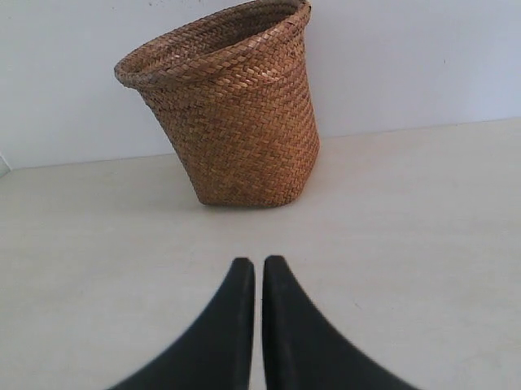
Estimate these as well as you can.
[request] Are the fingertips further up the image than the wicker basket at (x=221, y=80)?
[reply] no
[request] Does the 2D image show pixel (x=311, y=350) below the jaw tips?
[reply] yes
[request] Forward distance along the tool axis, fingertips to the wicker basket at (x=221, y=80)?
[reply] 35 centimetres
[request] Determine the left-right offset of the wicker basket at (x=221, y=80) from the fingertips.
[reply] 4 centimetres left
